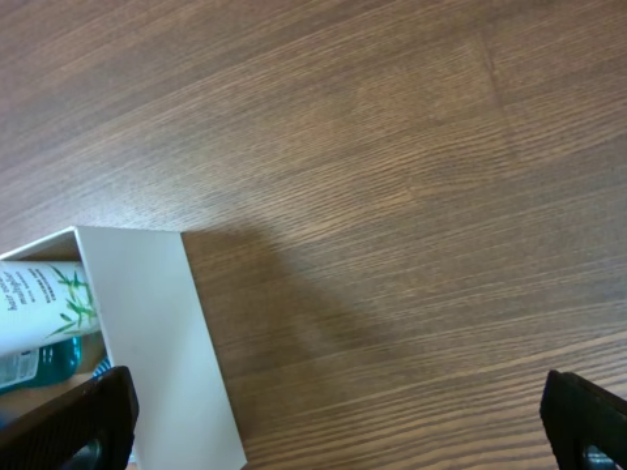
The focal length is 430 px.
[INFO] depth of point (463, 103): 29 cm.
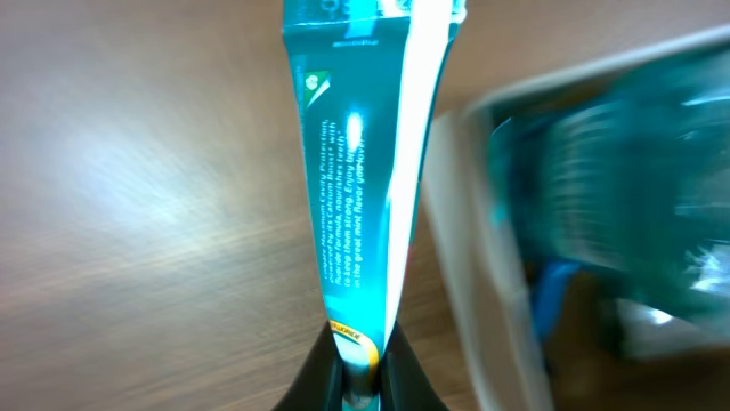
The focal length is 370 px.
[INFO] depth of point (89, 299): 21 cm.
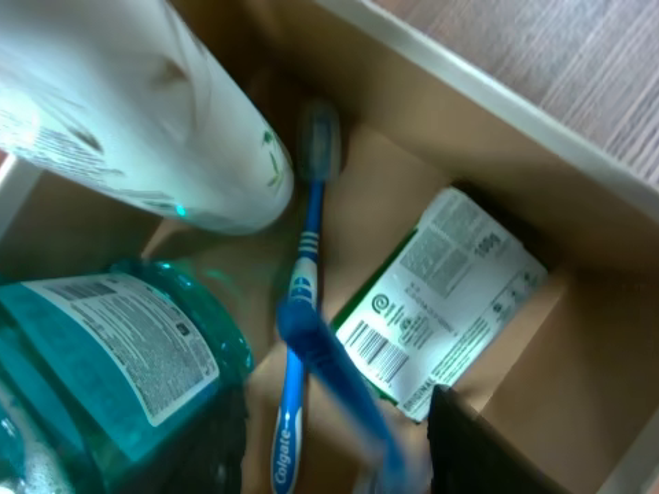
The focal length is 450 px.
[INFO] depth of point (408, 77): 13 cm.
